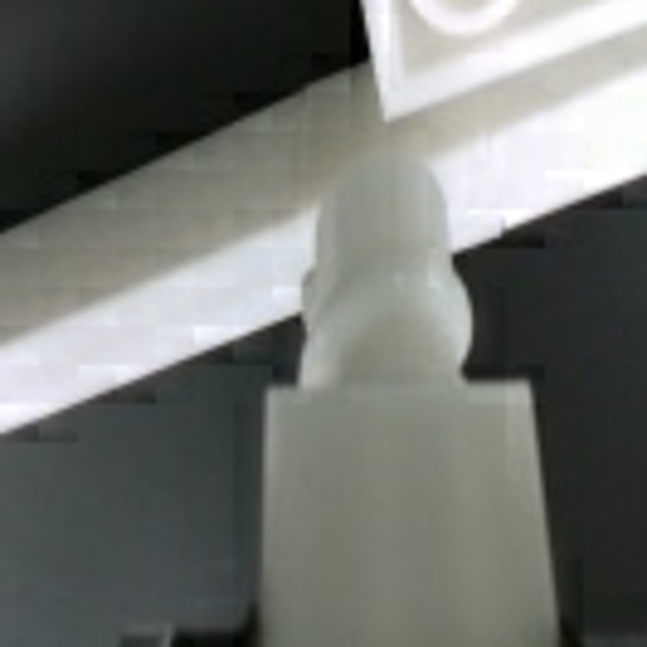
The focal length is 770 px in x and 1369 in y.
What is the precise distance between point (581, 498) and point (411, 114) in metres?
0.15

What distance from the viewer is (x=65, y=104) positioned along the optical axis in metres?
0.23

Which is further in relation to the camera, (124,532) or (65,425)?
(124,532)

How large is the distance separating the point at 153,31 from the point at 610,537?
221 millimetres

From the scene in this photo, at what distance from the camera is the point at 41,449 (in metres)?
0.31

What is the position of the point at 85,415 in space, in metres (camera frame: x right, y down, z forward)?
(-0.091, 0.020, 0.299)

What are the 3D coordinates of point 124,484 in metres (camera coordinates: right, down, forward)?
(-0.081, 0.036, 0.317)

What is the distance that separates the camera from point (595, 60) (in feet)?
0.60

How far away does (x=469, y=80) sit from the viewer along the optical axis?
0.18 meters

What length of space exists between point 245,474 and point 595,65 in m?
0.17

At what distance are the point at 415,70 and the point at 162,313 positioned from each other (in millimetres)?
86

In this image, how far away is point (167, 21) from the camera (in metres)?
0.22

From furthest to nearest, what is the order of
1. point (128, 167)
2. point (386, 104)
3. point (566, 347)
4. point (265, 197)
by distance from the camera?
1. point (566, 347)
2. point (128, 167)
3. point (265, 197)
4. point (386, 104)

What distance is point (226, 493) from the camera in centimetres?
31.7

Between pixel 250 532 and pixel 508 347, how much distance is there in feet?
0.40

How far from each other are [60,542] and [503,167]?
0.746 ft

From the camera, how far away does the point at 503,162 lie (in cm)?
19.3

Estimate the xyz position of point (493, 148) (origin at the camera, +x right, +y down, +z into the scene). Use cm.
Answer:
(4.3, -2.5, 19.2)

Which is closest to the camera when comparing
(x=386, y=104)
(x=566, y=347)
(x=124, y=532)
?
(x=386, y=104)

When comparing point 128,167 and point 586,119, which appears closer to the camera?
point 586,119

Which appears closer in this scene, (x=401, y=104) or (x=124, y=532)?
(x=401, y=104)

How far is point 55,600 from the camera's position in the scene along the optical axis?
36.1cm

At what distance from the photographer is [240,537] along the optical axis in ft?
1.09
